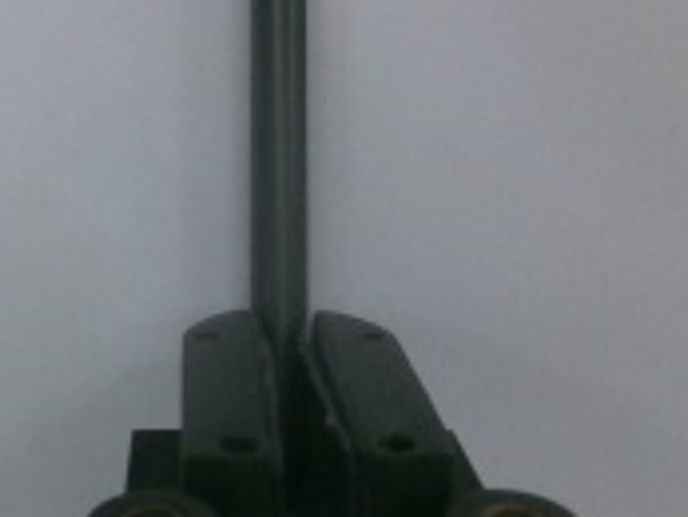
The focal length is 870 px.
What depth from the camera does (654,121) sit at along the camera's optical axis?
123 mm

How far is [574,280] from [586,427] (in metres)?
0.019

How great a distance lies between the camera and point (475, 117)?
0.396 ft

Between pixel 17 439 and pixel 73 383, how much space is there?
0.010 meters

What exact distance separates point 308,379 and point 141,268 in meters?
0.035

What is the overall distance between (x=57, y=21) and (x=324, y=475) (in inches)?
2.91

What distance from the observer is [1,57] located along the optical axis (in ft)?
0.375

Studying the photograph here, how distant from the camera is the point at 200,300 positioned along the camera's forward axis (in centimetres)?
11.2

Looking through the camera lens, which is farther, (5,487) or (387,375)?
(5,487)

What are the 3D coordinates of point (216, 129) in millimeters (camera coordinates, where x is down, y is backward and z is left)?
(-17, -116, 17)

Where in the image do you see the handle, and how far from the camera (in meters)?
(280,117), 0.112 meters

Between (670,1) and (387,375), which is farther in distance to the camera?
(670,1)

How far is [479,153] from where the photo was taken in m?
0.120

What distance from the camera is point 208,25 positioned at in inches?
4.67

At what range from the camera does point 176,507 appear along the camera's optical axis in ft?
0.214

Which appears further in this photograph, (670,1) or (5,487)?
(670,1)

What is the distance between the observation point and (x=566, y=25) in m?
0.124

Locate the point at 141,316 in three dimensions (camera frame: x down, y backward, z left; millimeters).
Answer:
(8, -110, 27)
